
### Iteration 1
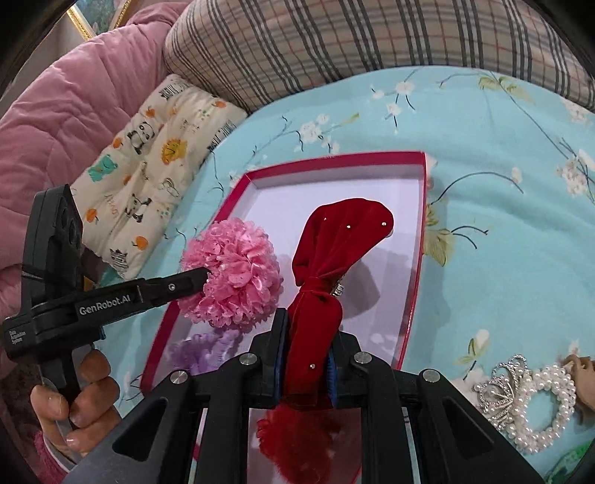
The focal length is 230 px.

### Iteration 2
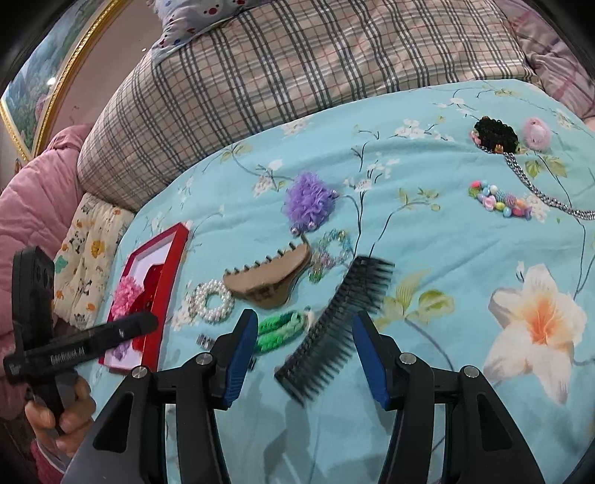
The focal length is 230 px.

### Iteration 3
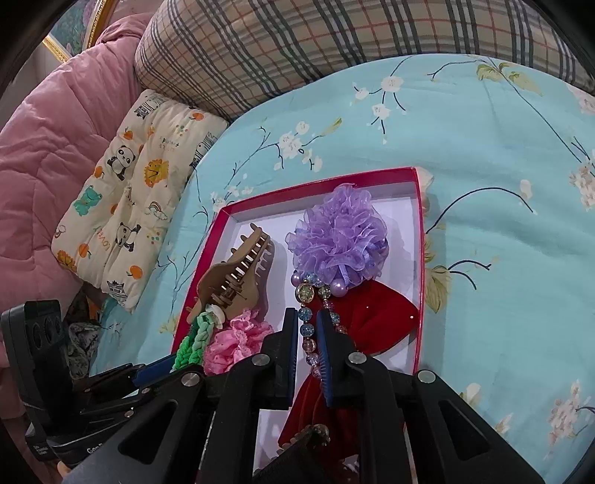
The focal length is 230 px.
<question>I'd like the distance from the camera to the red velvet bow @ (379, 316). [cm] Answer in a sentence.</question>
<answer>It's about 13.0 cm away.</answer>
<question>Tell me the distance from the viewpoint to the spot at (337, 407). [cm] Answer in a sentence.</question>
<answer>Its depth is about 6.6 cm.</answer>
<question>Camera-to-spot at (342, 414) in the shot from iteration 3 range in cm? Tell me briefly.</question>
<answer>Around 10.0 cm.</answer>
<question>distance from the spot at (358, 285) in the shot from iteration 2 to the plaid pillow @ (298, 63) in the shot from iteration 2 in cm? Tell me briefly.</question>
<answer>45.1 cm</answer>
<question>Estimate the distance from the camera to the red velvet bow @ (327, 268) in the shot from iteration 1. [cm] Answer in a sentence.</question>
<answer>It's 12.3 cm away.</answer>
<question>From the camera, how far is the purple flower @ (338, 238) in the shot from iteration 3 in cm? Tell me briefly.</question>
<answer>Looks like 14.2 cm.</answer>
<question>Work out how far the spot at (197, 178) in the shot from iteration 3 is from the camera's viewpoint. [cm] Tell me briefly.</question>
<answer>About 35.1 cm.</answer>
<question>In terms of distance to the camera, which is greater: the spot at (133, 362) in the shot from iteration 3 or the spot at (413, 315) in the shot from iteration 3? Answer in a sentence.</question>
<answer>I'd go with the spot at (133, 362) in the shot from iteration 3.</answer>
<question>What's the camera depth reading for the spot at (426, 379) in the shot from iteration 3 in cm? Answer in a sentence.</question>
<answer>It's 6.3 cm away.</answer>
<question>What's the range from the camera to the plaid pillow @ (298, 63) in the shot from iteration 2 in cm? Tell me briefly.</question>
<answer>About 34.9 cm from the camera.</answer>
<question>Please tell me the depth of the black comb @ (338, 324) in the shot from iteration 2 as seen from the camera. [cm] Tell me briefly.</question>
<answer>Around 18.2 cm.</answer>
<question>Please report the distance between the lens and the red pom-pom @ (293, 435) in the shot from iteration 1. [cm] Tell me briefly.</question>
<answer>Estimated at 10.1 cm.</answer>
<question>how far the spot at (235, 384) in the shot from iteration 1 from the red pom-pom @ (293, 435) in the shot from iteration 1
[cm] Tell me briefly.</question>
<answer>About 7.2 cm.</answer>
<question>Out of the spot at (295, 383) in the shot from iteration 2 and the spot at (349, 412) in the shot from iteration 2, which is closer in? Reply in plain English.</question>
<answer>Looks like the spot at (349, 412) in the shot from iteration 2.</answer>
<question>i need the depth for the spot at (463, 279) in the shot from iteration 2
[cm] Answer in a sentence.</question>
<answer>Its depth is about 14.4 cm.</answer>
